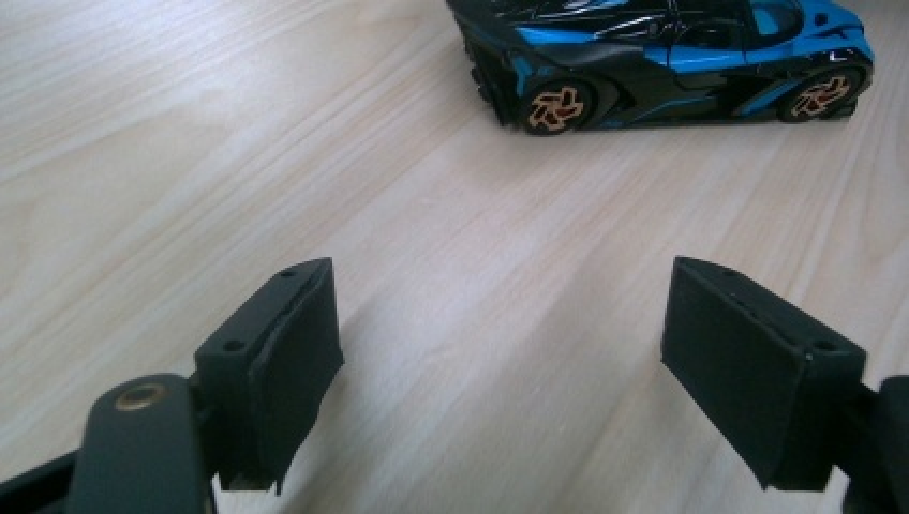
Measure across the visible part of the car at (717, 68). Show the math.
Physical size: about 12.7 cm
Opposite edges: (472, 68), (873, 68)
Size in pixels = 873 - 472 = 401 px
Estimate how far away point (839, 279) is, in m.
0.133
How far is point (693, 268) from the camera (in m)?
0.078
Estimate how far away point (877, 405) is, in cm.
5.1
